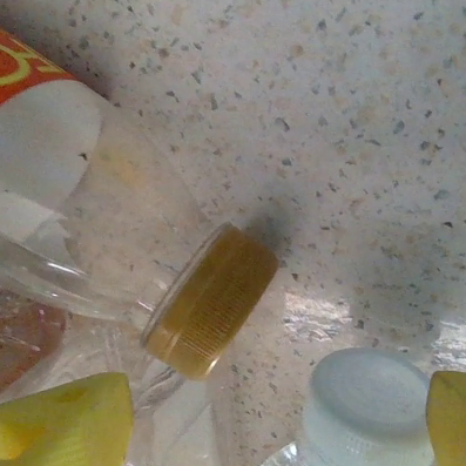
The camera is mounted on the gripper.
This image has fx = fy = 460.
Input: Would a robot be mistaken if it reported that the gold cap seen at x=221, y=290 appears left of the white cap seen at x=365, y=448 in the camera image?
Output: no
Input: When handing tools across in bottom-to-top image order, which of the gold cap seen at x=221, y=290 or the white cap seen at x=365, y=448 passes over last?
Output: the gold cap
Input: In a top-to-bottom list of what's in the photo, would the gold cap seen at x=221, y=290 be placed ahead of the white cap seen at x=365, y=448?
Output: yes
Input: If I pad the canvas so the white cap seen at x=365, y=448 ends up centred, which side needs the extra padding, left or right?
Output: right
